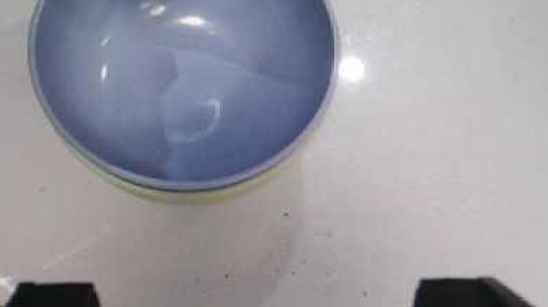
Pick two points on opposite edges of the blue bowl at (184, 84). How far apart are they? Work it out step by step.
Actual size ≈ 13.4 cm
Edge pixels: (43, 108), (328, 7)
Size in pixels = √((328 - 43)² + (108 - 7)²) = 302 px
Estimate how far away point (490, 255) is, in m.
0.343
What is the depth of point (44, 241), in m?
0.341
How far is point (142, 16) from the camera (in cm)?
35.4
